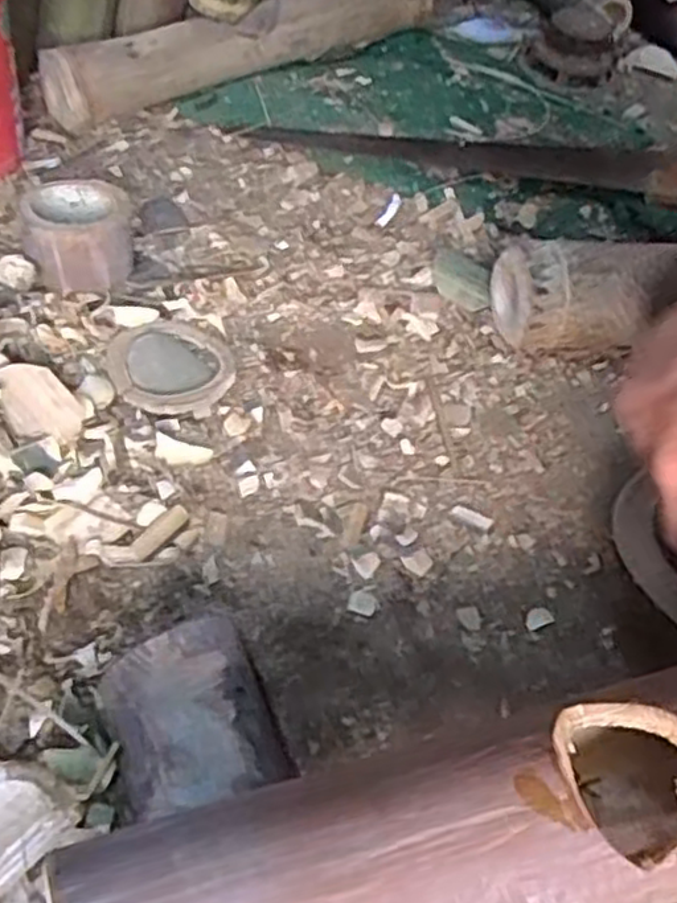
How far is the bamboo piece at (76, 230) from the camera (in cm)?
60.0
